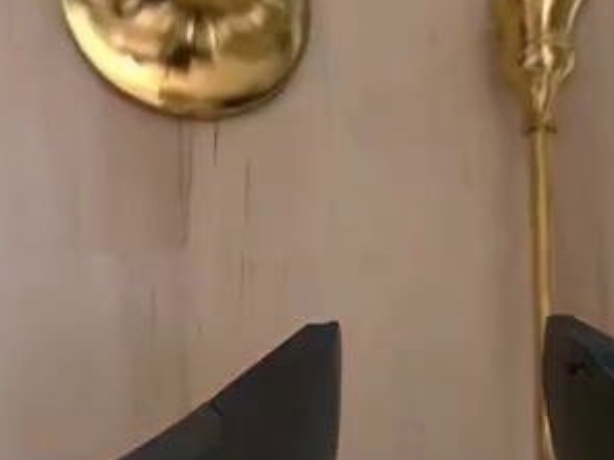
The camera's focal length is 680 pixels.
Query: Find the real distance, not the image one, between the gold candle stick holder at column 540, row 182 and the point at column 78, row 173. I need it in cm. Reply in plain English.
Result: Roughly 13.9 centimeters.
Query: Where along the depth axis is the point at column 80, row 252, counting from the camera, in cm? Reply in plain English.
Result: Maybe 17.8 centimeters.
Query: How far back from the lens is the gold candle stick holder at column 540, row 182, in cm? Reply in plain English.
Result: Around 21.4 centimeters.
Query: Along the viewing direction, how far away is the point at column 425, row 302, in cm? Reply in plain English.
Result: Its depth is about 20.1 centimeters.
